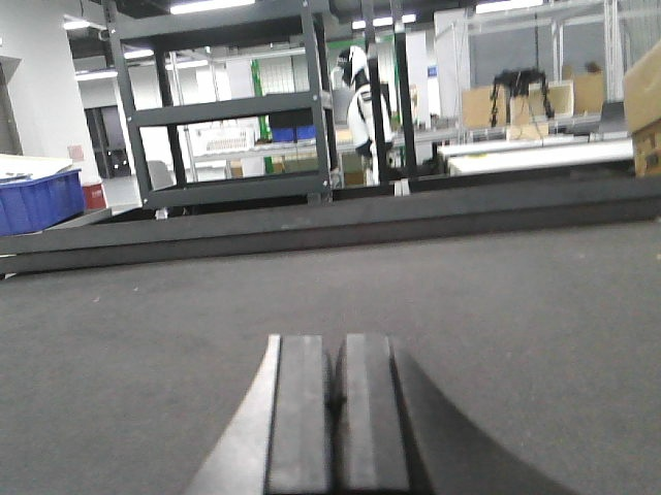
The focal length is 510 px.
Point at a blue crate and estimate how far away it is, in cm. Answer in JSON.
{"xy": [33, 205], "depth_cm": 157.9}
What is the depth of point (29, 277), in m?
1.023
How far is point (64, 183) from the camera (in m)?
1.742
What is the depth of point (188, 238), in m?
1.006
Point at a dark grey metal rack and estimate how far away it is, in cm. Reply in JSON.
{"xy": [161, 38], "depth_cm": 160.7}
